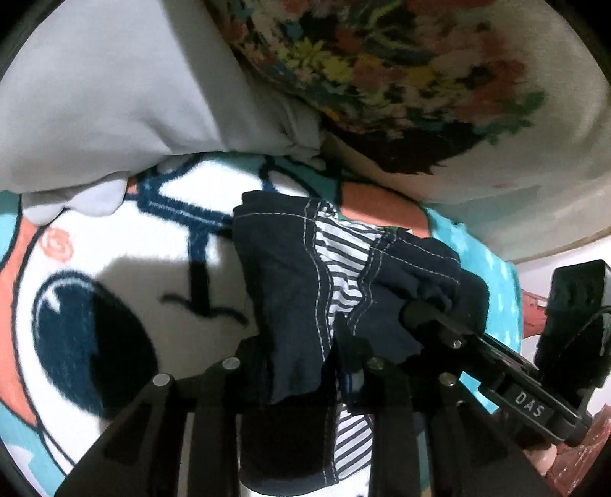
Range to the cartoon blanket at [126, 245], in mm? Just the number.
Answer:
121
Which object has the greater depth, the navy pants at [290, 275] or the point at [221, 244]?
Answer:
point at [221, 244]
Depth estimate for the point at [210, 375], please. Give it in mm. Just the number.
Answer:
74
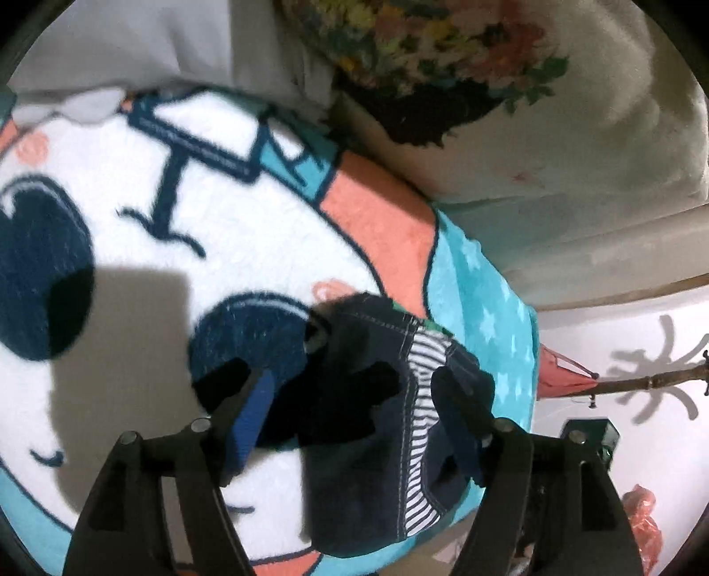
Range to the cartoon blanket at [177, 248], in mm? Just the number.
Answer:
121
Which object has the greater depth, the small dark navy pants at [363, 398] or the point at [537, 207]?
Answer:
point at [537, 207]
Depth estimate for the point at [228, 248], please. Give it in mm. Just the number.
Answer:
140
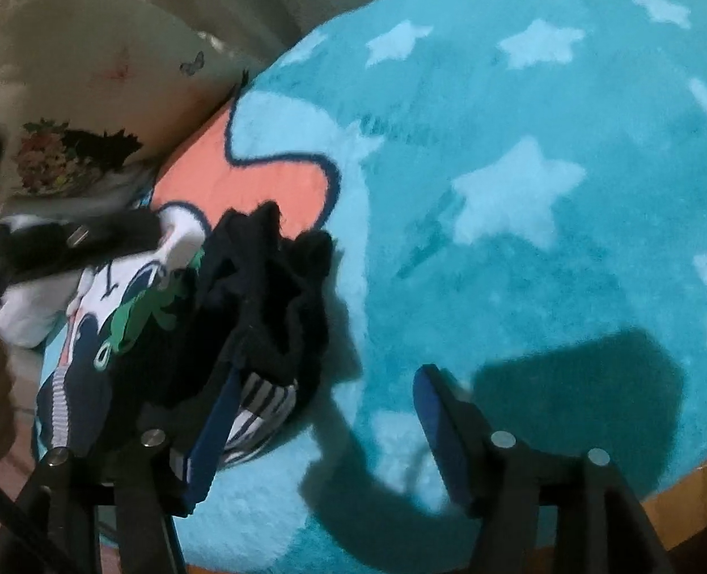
Range to the teal star blanket at [558, 170], in mm? Just the number.
Answer:
125
Which object has the greater depth, the point at [223, 520] or the cream pillow at [64, 74]?
Answer:
cream pillow at [64, 74]
Depth estimate for the point at [551, 514], please. Give it in mm. Just the number.
Answer:
90
